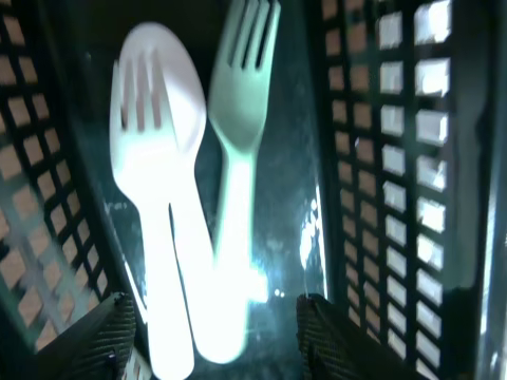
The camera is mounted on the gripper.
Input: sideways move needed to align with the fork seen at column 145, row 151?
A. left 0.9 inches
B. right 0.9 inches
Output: A
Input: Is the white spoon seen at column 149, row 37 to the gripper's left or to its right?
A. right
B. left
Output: B
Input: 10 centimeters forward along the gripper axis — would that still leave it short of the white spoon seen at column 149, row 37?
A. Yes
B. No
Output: B
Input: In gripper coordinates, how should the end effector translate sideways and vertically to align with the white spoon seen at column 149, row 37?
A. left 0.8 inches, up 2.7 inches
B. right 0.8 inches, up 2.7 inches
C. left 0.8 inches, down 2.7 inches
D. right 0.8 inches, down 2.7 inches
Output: A
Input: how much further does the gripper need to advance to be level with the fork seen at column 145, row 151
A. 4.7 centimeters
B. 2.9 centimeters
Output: A
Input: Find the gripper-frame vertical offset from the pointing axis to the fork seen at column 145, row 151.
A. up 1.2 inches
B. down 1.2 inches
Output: A
